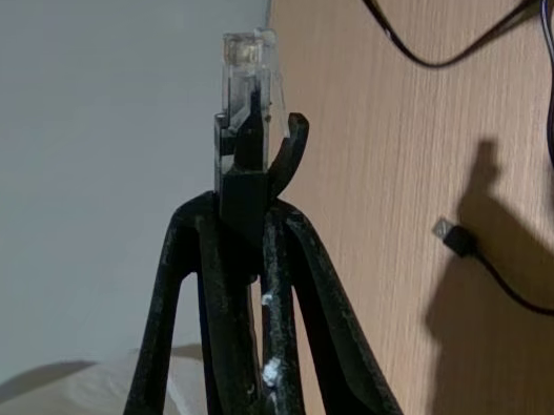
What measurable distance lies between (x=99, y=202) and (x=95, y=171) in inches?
0.87

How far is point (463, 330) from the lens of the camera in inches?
17.32

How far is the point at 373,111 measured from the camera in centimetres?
51.8

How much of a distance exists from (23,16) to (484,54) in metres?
0.30

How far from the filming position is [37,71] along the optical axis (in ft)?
1.48

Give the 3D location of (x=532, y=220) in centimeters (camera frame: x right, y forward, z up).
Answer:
(14.7, 42.5, -0.8)

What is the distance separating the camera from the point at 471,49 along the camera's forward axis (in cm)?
47.1

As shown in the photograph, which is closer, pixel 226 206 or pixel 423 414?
pixel 226 206

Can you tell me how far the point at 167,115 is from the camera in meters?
0.53

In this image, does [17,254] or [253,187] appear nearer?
[253,187]

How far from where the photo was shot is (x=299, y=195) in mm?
553

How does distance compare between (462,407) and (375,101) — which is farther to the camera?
(375,101)

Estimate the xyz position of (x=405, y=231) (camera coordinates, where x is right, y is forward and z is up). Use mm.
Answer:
(84, 482, -17)

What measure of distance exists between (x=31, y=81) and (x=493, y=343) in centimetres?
33.9

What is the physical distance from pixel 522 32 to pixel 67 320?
350mm

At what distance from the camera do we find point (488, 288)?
17.14 inches

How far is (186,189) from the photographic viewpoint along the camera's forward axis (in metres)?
0.54

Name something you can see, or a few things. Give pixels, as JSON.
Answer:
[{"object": "ethernet cable", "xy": [245, 98]}]
